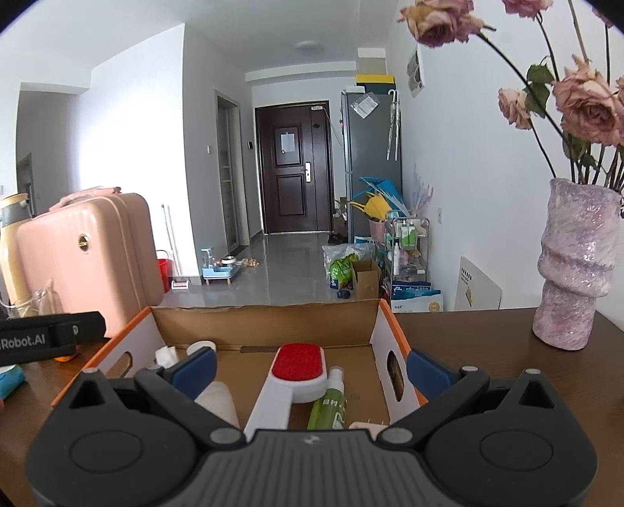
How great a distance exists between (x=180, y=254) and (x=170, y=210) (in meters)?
0.45

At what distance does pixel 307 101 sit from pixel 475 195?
3.76 m

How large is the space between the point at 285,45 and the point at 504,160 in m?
3.33

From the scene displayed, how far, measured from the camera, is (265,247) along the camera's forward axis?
13.299ft

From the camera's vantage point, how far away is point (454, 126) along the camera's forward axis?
125.8 centimetres

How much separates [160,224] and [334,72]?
3.26 m

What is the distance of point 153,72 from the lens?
2177 mm

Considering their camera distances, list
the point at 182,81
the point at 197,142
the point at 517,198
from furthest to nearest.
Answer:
the point at 197,142 > the point at 182,81 > the point at 517,198

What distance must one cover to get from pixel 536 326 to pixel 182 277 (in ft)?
9.62

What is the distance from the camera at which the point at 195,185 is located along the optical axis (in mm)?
2658

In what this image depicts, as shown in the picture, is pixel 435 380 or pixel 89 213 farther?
pixel 89 213

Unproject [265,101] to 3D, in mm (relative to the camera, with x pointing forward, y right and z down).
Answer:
(4175, -734, -2435)

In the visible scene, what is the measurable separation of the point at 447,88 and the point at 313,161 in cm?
329.9

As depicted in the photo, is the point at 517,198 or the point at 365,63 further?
the point at 365,63

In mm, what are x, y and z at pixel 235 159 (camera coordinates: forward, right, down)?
(3778, -1034, -1304)

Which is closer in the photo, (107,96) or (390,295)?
(390,295)

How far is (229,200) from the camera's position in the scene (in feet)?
12.03

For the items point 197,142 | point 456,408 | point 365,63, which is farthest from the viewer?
point 365,63

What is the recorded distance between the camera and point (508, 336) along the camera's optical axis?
14.06 inches

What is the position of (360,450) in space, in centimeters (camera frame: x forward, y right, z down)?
(4.8, 1.0, 3.9)

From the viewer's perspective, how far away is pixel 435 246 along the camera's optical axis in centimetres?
170.5

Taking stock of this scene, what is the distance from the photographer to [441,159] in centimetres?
152.5

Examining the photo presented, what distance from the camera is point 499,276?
90.7cm
